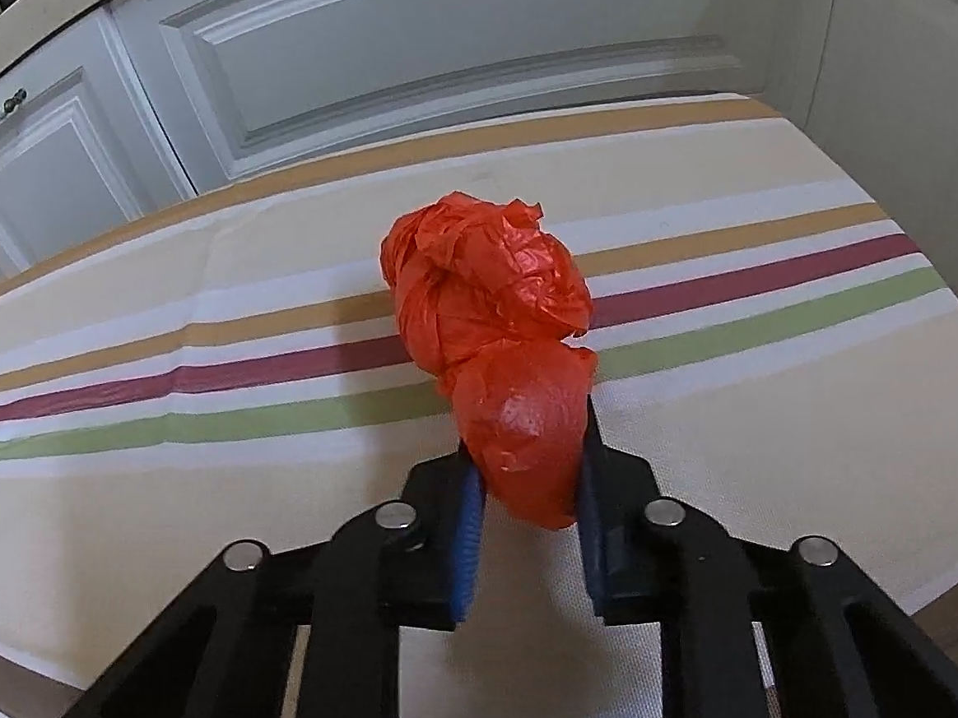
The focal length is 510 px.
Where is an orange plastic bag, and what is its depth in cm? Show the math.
Location: (490, 295)
Opposite edges: (442, 393), (590, 317)
Apparent size = sqrt((590 - 442)**2 + (393 - 317)**2) = 166 px
Physical size ~ 3.9 cm
Depth = focal length * physical size / apparent size = 510 * 3.9 / 166 = 12.0 cm
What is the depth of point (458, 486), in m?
0.090
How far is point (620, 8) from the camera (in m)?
0.500
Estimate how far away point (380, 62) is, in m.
0.474
